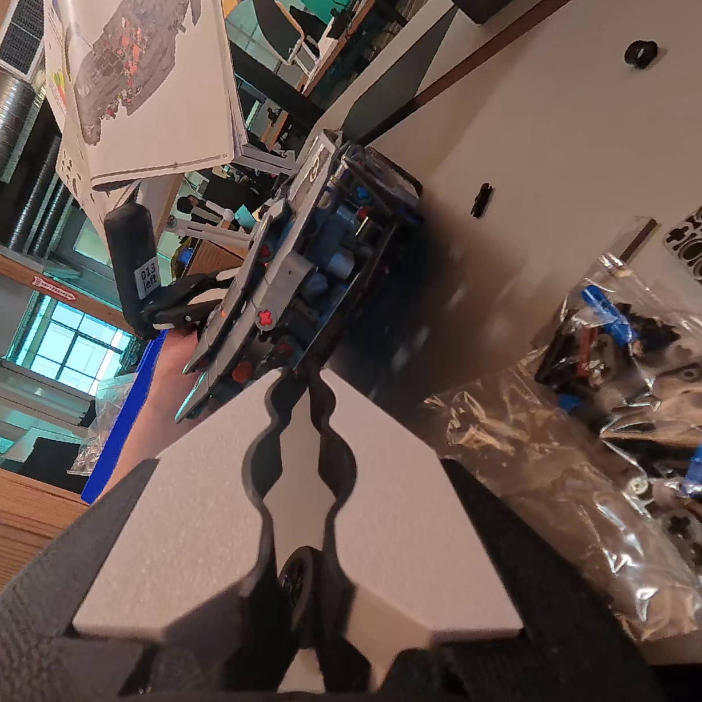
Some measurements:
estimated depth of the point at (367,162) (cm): 17.7
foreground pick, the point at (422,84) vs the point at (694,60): point at (694,60)
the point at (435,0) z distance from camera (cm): 55.0
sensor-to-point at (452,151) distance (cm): 31.9
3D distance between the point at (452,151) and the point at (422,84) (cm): 16.7
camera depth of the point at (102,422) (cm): 69.9
